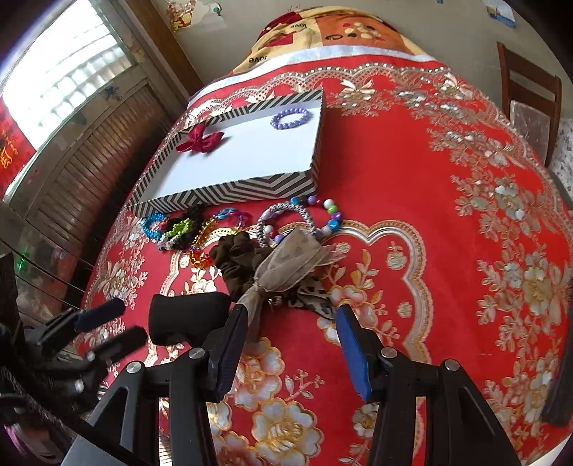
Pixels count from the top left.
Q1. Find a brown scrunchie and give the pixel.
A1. x=235, y=260

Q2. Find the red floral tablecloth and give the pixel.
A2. x=412, y=215

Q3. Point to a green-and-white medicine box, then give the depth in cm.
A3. I don't see the green-and-white medicine box anywhere in the frame.

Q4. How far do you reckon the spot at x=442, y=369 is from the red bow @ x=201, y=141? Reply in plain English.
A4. I'd say 45.2 centimetres.

